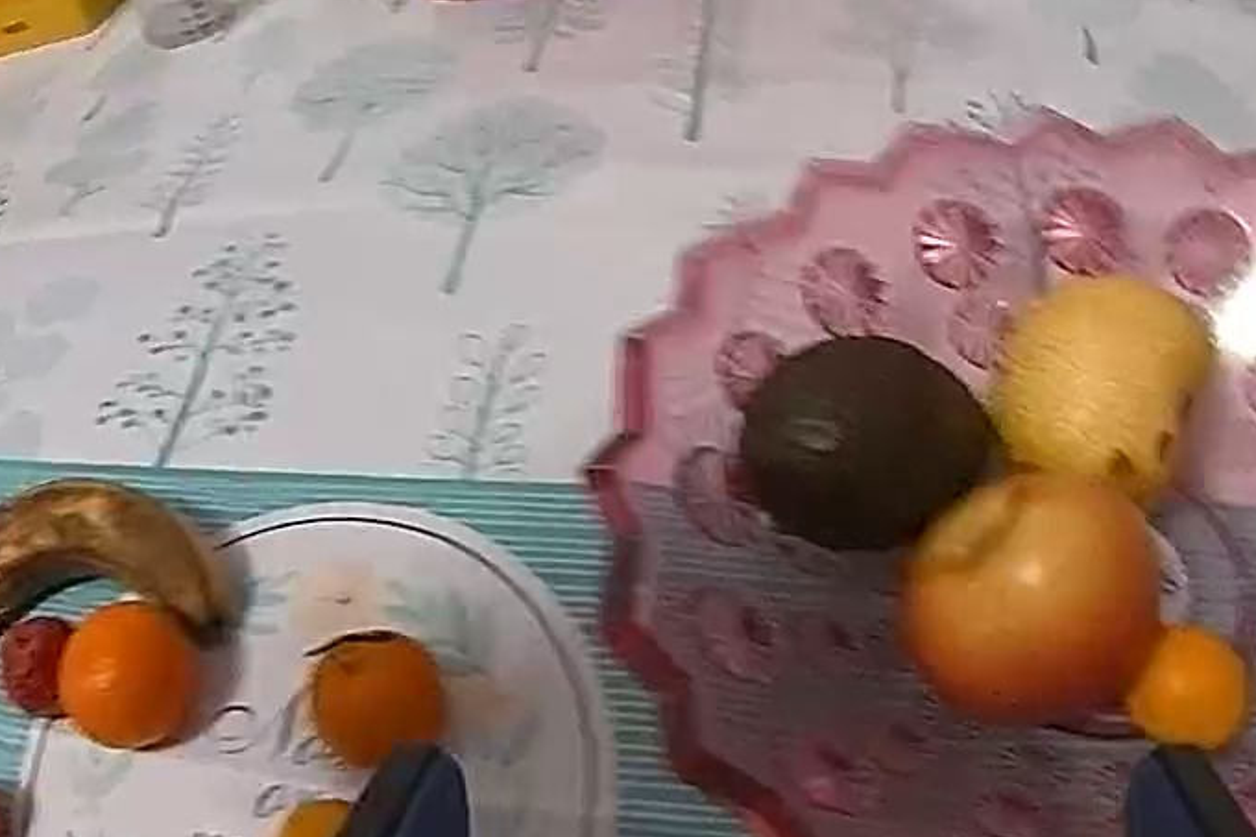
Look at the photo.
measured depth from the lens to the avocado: 28 centimeters
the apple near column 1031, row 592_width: 6 centimeters
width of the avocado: 6 centimeters
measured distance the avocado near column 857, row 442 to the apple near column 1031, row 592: 6 centimeters
